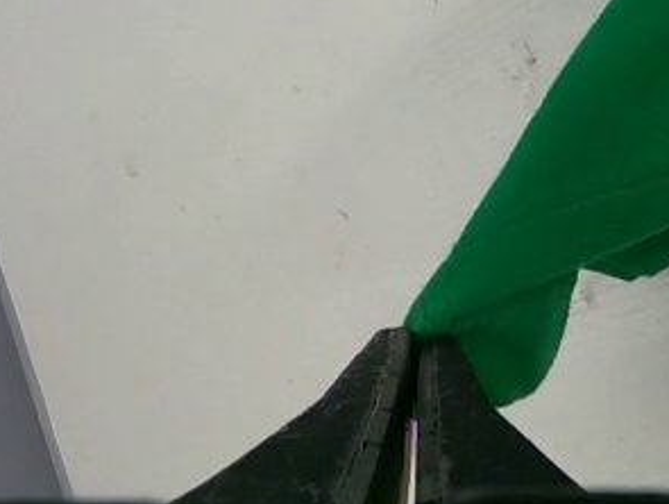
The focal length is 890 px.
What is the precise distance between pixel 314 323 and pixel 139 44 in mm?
148

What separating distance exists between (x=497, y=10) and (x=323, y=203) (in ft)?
0.335

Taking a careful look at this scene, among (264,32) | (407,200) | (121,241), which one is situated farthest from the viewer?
(121,241)

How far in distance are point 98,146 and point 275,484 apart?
357mm

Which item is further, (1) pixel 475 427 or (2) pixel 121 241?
(2) pixel 121 241

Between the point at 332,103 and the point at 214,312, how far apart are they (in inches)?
4.15

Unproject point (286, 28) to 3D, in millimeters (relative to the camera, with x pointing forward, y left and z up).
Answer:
(361, 18, 90)

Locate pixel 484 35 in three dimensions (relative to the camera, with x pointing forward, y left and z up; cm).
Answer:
(31.6, -5.4, 7.8)

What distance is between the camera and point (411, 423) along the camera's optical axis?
0.114m

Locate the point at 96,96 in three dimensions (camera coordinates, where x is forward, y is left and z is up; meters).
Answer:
(0.418, 0.106, 0.071)

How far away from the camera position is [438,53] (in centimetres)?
32.6

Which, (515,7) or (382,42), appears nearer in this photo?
(515,7)

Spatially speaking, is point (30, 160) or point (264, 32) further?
point (30, 160)

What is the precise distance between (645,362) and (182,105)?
0.726 feet

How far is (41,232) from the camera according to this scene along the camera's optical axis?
444 mm

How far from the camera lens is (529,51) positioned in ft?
1.007

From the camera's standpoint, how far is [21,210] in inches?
17.69

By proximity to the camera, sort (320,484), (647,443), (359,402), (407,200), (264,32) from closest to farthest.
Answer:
(320,484)
(359,402)
(647,443)
(407,200)
(264,32)

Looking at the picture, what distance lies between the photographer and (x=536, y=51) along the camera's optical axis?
1.003 ft

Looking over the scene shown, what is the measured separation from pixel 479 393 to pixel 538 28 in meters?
0.223

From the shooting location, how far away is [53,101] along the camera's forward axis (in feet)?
1.420

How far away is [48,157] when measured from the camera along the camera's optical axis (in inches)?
17.21

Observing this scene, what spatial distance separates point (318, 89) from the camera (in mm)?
355
